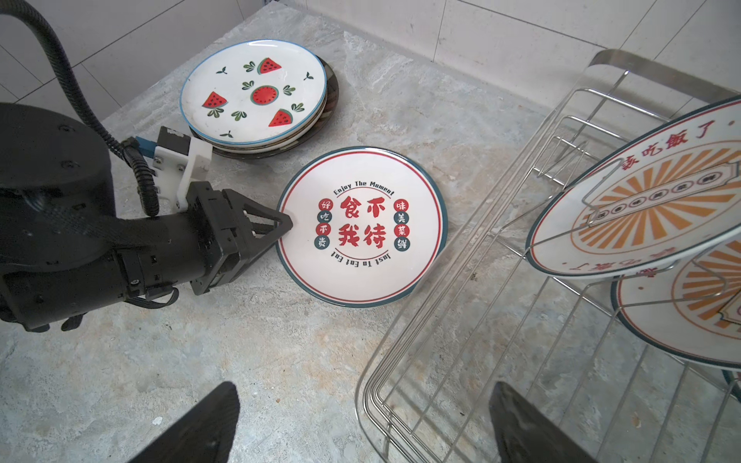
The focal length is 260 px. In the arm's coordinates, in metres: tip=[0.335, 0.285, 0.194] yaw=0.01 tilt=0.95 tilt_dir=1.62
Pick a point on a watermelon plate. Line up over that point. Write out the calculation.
Watermelon plate: pixel (257, 95)
Going straight down, the gripper lands at: (363, 397)
Error right in the image ≈ -0.147 m
Error up in the image ≈ 0.365 m
Image right, in the arm's axes = (cos(yaw), sin(yaw)) = (cos(0.01), sin(0.01)) = (1.000, 0.010)
Image up, in the arm's axes = (-sin(yaw), cos(yaw)) = (-0.010, 1.000)
Move = error right × image right + error up × image up = -0.147 × (1.000, 0.010) + 0.365 × (-0.010, 1.000) = (-0.151, 0.364) m
Target = tip + move = (0.335, 0.285) + (-0.151, 0.364) = (0.184, 0.649) m
Length of the move = √((-0.151)² + 0.364²) = 0.394 m
Lined up to begin with (within 0.02 m)? 0.394 ≥ 0.02, so no
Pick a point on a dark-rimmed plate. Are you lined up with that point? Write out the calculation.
Dark-rimmed plate: pixel (332, 93)
Going straight down, the gripper lands at: (363, 397)
Error right in the image ≈ -0.038 m
Error up in the image ≈ 0.369 m
Image right, in the arm's axes = (cos(yaw), sin(yaw)) = (cos(0.01), sin(0.01)) = (1.000, 0.010)
Image up, in the arm's axes = (-sin(yaw), cos(yaw)) = (-0.010, 1.000)
Move = error right × image right + error up × image up = -0.038 × (1.000, 0.010) + 0.369 × (-0.010, 1.000) = (-0.042, 0.369) m
Target = tip + move = (0.335, 0.285) + (-0.042, 0.369) = (0.293, 0.654) m
Length of the move = √((-0.042)² + 0.369²) = 0.371 m
Lined up (within 0.02 m)? 0.371 ≥ 0.02, so no
